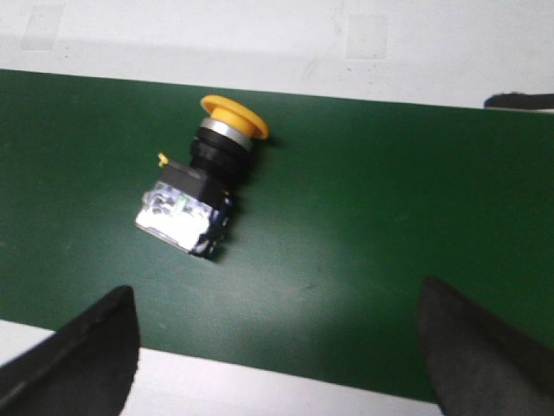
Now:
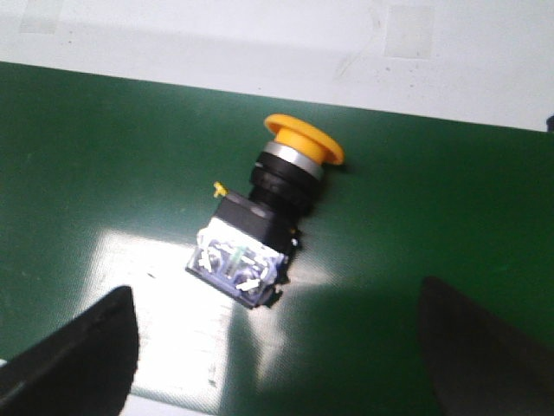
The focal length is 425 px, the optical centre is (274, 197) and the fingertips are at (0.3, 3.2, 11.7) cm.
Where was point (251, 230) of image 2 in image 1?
[188, 190]
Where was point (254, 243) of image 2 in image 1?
[191, 200]
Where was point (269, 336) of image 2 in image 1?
[210, 283]
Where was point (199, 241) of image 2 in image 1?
[145, 201]
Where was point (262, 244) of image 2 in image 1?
[198, 201]
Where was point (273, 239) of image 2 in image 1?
[207, 197]
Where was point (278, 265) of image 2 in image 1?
[210, 217]
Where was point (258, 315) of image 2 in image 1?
[200, 265]
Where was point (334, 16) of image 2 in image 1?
[301, 26]
